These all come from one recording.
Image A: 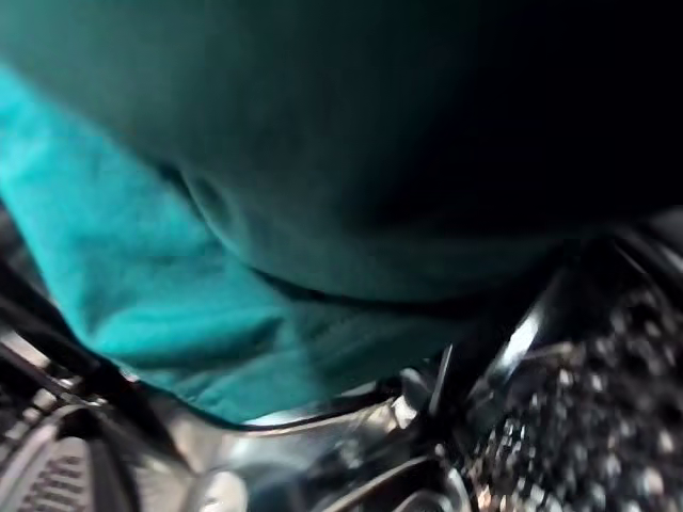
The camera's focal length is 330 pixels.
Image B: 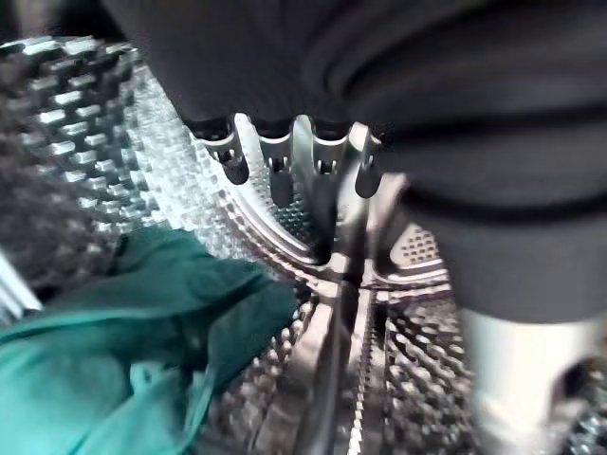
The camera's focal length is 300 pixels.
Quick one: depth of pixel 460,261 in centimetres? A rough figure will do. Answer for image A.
7 centimetres
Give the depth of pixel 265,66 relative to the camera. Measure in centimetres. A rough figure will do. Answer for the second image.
7 centimetres
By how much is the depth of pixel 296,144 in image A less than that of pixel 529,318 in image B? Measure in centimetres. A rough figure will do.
2 centimetres
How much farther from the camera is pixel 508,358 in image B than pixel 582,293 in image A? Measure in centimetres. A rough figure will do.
3 centimetres
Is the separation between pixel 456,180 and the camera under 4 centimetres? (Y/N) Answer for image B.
N
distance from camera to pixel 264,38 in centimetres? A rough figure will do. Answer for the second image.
6 centimetres
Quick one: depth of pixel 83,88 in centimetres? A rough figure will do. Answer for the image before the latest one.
7 centimetres
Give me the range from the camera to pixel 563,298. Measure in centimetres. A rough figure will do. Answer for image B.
8 centimetres
